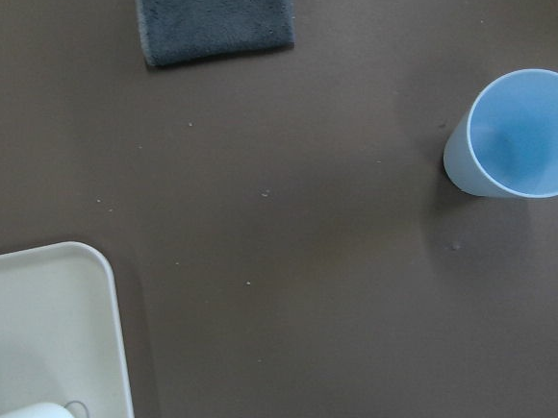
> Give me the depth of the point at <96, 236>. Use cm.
35.5 centimetres
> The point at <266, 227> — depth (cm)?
34.6 centimetres
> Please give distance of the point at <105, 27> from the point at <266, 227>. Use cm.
21.6 centimetres
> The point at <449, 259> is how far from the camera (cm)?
33.5 centimetres
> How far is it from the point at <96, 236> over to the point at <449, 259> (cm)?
27.5 centimetres
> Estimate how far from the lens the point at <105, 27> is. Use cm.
36.9 centimetres
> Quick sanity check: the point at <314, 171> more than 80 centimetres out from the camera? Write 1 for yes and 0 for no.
0
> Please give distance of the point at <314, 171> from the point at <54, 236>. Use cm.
21.5 centimetres
